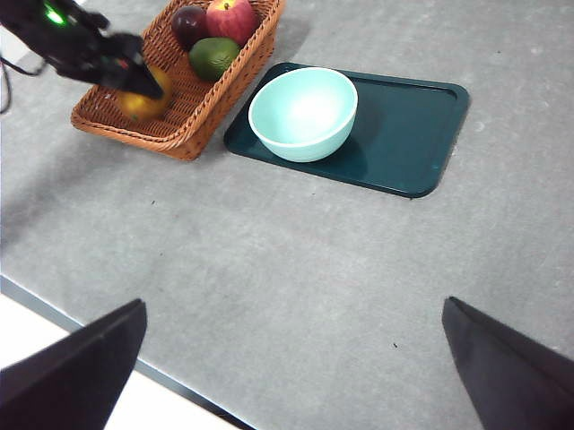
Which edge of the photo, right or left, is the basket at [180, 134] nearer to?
left
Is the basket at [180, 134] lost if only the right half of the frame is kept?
yes
